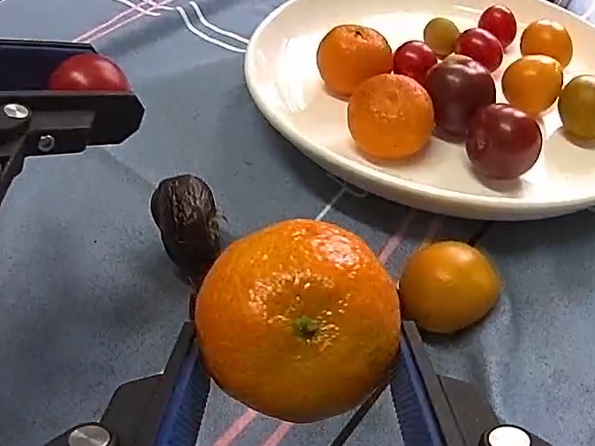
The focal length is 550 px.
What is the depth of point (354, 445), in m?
0.183
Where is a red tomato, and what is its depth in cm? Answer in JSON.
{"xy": [79, 73], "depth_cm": 16.5}
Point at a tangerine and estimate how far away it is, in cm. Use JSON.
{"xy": [295, 309], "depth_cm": 10.1}
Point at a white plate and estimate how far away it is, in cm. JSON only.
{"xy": [570, 177], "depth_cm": 26.7}
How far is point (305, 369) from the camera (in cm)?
9.9
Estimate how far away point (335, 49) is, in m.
0.305
